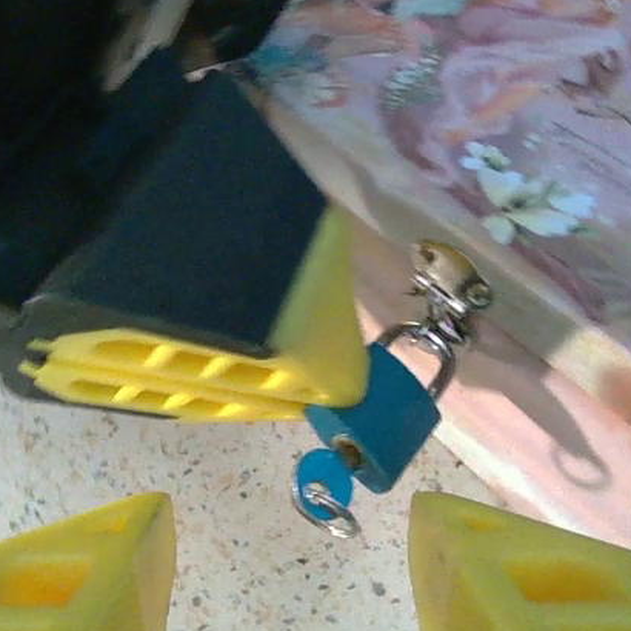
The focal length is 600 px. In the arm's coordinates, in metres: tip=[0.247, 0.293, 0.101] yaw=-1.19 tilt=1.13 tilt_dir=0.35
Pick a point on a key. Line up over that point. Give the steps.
Key: at (325, 474)
Where the gripper would land: (275, 629)
Error right in the picture ≈ 0.009 m
Error up in the picture ≈ 0.016 m
Picture right, in the arm's axes = (cos(yaw), sin(yaw)) = (cos(-1.19), sin(-1.19)) = (0.372, -0.928)
Picture up, in the arm's axes = (-sin(yaw), cos(yaw)) = (0.928, 0.372)
Move = error right × picture right + error up × picture up = 0.009 × (0.372, -0.928) + 0.016 × (0.928, 0.372) = (0.018, -0.002) m
Target = tip + move = (0.247, 0.293) + (0.018, -0.002) = (0.265, 0.291) m
Distance to move = √(0.018² + (-0.002)²) = 0.018 m
Already lined up (within 0.02 m)? 0.018 < 0.02, so yes
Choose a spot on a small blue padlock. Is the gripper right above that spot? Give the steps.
Small blue padlock: at (391, 419)
Where the gripper would land: (275, 629)
Error right in the picture ≈ 0.023 m
Error up in the picture ≈ 0.027 m
Picture right, in the arm's axes = (cos(yaw), sin(yaw)) = (cos(-1.19), sin(-1.19)) = (0.372, -0.928)
Picture up, in the arm's axes = (-sin(yaw), cos(yaw)) = (0.928, 0.372)
Move = error right × picture right + error up × picture up = 0.023 × (0.372, -0.928) + 0.027 × (0.928, 0.372) = (0.034, -0.011) m
Target = tip + move = (0.247, 0.293) + (0.034, -0.011) = (0.281, 0.282) m
Distance to move = √(0.034² + (-0.011)²) = 0.036 m
Lined up (within 0.02 m)? 0.036 ≥ 0.02, so no
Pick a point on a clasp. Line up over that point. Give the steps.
Clasp: at (450, 282)
Where the gripper would land: (275, 629)
Error right in the picture ≈ 0.040 m
Error up in the picture ≈ 0.062 m
Picture right, in the arm's axes = (cos(yaw), sin(yaw)) = (cos(-1.19), sin(-1.19)) = (0.372, -0.928)
Picture up, in the arm's axes = (-sin(yaw), cos(yaw)) = (0.928, 0.372)
Move = error right × picture right + error up × picture up = 0.040 × (0.372, -0.928) + 0.062 × (0.928, 0.372) = (0.072, -0.014) m
Target = tip + move = (0.247, 0.293) + (0.072, -0.014) = (0.319, 0.279) m
Distance to move = √(0.072² + (-0.014)²) = 0.073 m
Already lined up (within 0.02 m)? 0.073 ≥ 0.02, so no
